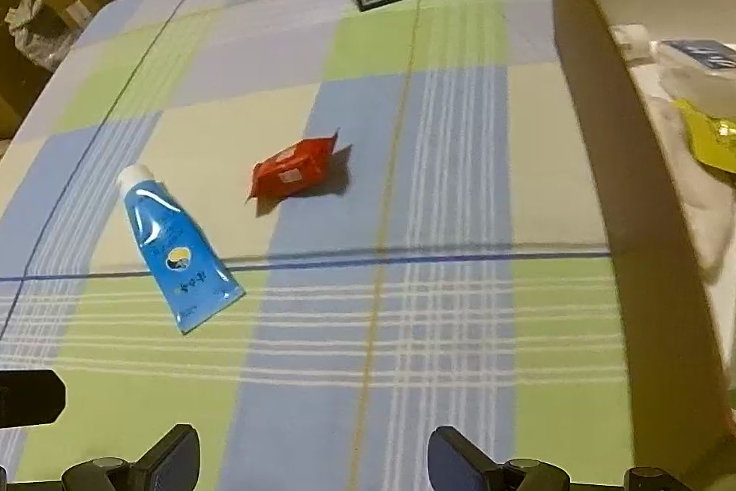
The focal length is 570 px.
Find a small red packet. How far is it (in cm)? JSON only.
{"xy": [296, 171], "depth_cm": 34.5}
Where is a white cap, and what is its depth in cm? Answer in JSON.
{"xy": [135, 177], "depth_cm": 38.7}
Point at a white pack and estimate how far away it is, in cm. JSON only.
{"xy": [717, 71], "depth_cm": 24.4}
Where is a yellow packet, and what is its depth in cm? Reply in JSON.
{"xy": [724, 144], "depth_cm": 24.8}
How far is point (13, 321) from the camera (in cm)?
39.4
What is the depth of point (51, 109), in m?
0.546
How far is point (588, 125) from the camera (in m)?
0.290
